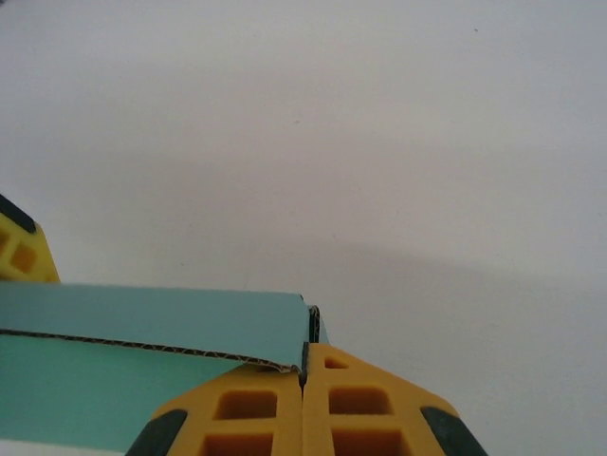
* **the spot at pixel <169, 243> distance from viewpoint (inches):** 10
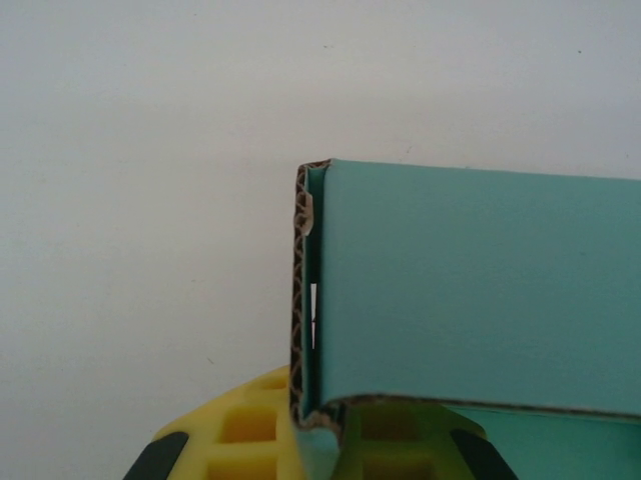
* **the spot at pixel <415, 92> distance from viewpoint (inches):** 11
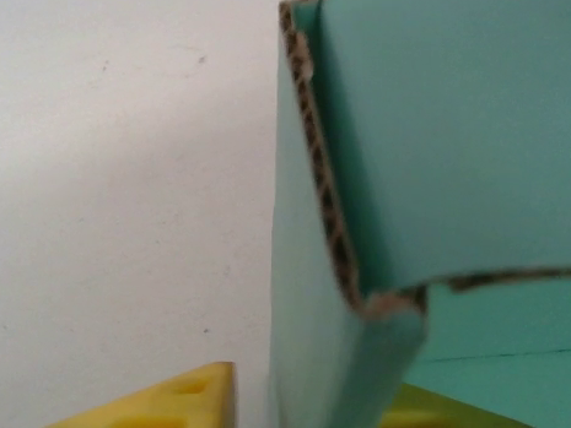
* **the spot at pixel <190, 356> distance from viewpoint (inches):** 5
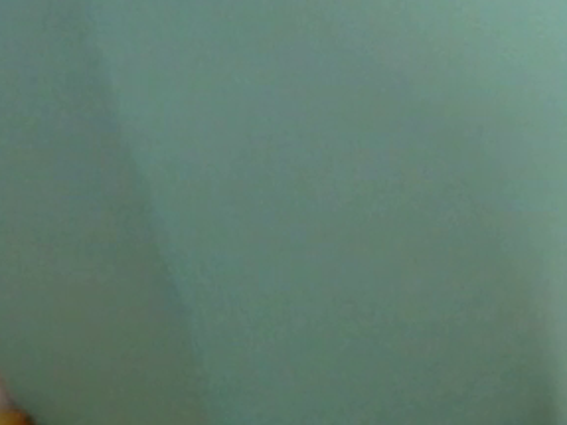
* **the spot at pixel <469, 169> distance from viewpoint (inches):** 3
